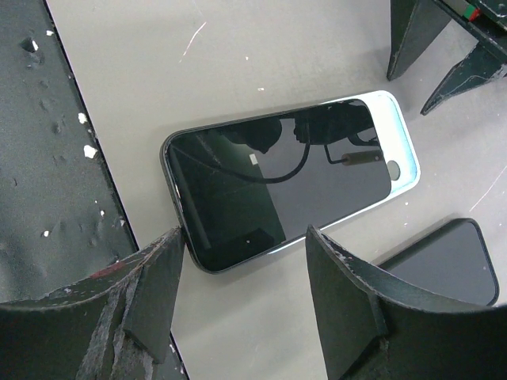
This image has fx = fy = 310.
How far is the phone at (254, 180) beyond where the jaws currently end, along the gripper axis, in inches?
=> Roughly 1.5 in.
